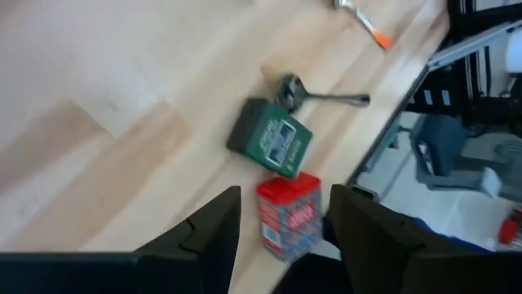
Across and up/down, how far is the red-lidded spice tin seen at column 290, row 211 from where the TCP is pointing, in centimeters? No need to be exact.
2 to the right, then 10 down
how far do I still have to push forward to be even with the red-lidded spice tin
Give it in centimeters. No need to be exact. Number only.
14
